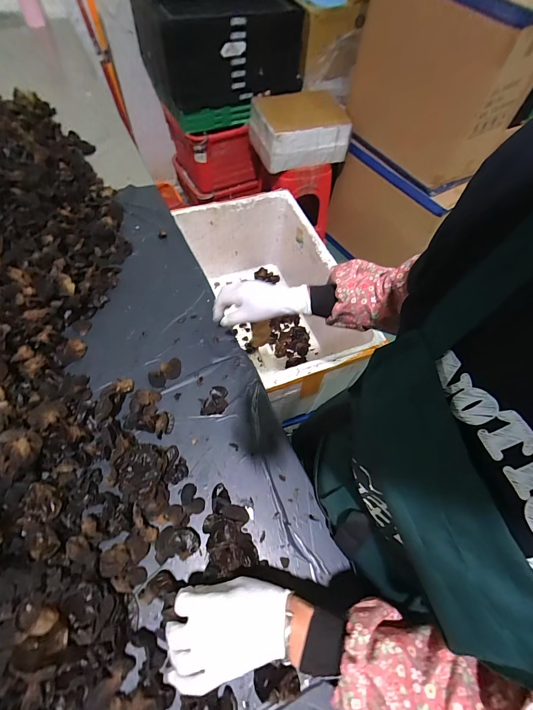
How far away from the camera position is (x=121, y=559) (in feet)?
1.330

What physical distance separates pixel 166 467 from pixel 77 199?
646 millimetres

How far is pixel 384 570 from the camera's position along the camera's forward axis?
37.3 cm

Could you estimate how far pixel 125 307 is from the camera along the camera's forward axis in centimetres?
61.7

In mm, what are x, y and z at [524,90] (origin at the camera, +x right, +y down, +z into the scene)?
(848, -869, 1041)

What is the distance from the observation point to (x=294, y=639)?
12.59 inches

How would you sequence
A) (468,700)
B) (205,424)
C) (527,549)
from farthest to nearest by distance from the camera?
(205,424), (468,700), (527,549)

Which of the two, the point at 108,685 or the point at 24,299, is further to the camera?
the point at 24,299

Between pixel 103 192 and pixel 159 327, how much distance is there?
411 millimetres

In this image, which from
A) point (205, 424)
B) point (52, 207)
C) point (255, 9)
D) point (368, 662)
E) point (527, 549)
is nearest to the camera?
point (527, 549)

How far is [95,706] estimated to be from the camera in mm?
341

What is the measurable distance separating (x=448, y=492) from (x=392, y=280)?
315mm

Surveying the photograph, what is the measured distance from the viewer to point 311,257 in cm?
98.0

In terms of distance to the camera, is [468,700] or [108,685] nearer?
[468,700]

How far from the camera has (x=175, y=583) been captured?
0.403 meters

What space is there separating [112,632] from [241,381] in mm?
362

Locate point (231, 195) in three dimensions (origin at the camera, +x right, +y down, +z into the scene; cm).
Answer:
(-18.8, -86.3, 171.2)

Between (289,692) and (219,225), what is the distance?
42.44 inches

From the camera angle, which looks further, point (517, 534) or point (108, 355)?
point (108, 355)

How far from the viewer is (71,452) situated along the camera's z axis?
45.6 centimetres

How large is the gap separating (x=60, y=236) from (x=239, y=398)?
474 mm

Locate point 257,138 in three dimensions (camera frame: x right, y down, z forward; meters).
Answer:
(-0.040, -0.933, 1.366)

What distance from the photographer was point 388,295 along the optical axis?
0.453 meters
